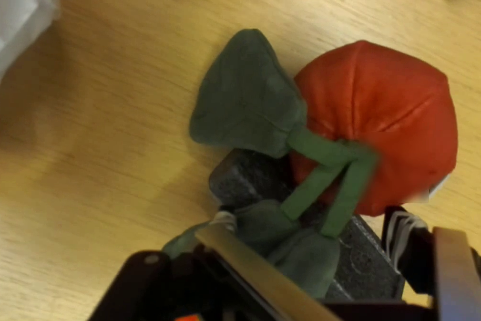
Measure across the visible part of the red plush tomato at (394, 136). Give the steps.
Real size ≈ 6.7 cm
Edges: (347, 45), (423, 191)
Size in the image = √((423 - 347)² + (191 - 45)²) = 165 px
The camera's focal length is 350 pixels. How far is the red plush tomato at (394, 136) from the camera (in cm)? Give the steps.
Depth = focal length · real size / size in the image = 350 · 6.7 / 165 = 14.2 cm
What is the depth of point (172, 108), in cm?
20.5
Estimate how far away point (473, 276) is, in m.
0.097
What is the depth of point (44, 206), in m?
0.212
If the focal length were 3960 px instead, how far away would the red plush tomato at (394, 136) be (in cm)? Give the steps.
Depth = focal length · real size / size in the image = 3960 · 6.7 / 165 = 160.8 cm
